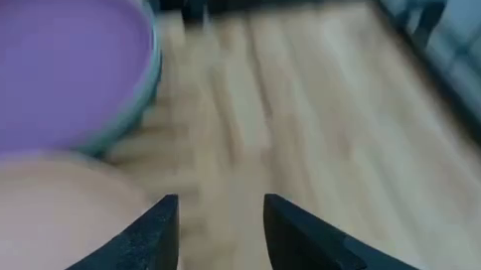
Say the purple plate at 23,65 is blown leftward. Does it drift toward the middle or the edge of the image? -> the edge
Suppose the image is mirrored across its horizontal midline. Is the purple plate at 23,65 then right or left of centre? -> left
